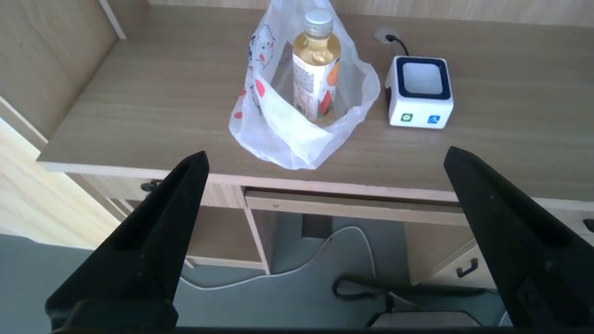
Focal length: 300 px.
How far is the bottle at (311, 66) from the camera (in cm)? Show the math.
Real size ≈ 6.6 cm
Edges: (293, 66), (339, 66)
Size in the image = 339 − 293 = 46 px
Depth = focal length × real size / size in the image = 300 × 6.6 / 46 = 43.0 cm
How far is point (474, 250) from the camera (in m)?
0.67
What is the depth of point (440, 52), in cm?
65.0
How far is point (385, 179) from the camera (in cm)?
46.5
